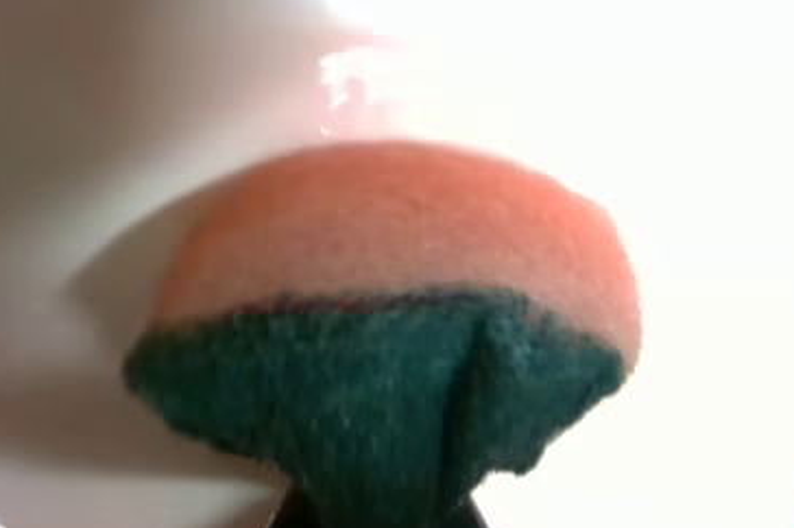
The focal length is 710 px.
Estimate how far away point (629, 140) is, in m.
0.092
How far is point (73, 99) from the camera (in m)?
0.078
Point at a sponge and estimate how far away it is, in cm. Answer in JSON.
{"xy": [428, 286], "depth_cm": 8.6}
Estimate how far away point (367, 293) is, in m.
0.084
